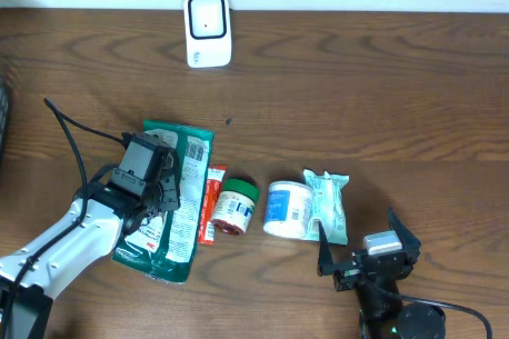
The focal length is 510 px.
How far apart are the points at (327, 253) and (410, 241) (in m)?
0.112
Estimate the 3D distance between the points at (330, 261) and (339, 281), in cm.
2.9
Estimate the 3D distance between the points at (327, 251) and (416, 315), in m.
0.153
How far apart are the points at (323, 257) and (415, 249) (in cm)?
12.8
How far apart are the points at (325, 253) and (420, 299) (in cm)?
14.5
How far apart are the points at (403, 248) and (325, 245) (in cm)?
10.9
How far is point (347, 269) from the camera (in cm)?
69.8
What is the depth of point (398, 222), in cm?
72.4
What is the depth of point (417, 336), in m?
0.587
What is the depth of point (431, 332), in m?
0.588
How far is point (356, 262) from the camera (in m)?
0.699
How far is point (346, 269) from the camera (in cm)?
69.8
